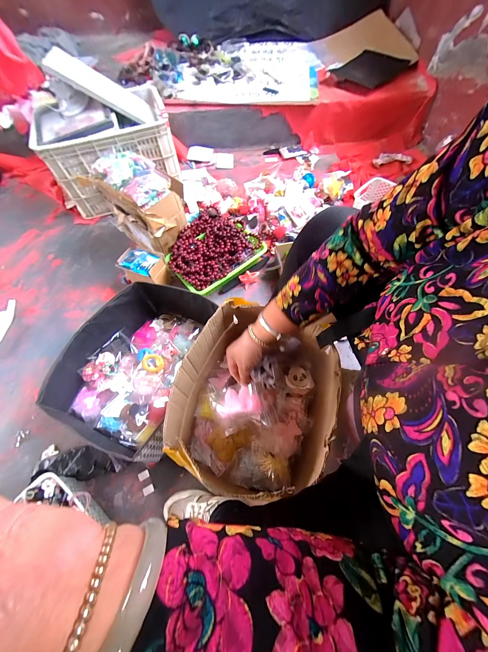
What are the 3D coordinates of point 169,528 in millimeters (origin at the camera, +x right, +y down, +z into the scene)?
(-50, 137, 166)

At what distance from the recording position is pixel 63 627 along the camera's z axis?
0.111m

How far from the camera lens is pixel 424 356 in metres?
0.200

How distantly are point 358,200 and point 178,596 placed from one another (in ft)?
4.042

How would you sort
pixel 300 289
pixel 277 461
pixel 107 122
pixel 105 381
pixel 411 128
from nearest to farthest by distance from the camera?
pixel 300 289, pixel 277 461, pixel 105 381, pixel 107 122, pixel 411 128

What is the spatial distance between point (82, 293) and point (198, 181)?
734 mm

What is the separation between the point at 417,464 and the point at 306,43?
229.2 centimetres

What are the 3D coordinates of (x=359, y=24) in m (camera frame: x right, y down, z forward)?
(0.691, -1.803, 1.466)

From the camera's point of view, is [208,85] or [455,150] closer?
[455,150]

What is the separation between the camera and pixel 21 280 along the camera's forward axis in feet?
3.348

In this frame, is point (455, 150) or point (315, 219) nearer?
point (455, 150)

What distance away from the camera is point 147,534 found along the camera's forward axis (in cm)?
15.8

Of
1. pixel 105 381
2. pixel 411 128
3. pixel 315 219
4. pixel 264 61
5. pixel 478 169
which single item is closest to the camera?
pixel 478 169

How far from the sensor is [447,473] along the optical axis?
0.518 ft

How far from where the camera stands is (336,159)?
4.453 feet

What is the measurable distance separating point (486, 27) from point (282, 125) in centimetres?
80.6

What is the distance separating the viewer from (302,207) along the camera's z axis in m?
1.011

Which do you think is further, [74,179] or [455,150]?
[74,179]

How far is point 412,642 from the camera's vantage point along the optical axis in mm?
139

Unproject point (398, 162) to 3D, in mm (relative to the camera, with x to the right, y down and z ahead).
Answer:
(774, -821, 1227)

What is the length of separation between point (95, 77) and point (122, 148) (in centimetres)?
31.2

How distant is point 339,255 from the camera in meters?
0.332

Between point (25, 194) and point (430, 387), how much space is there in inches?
74.86
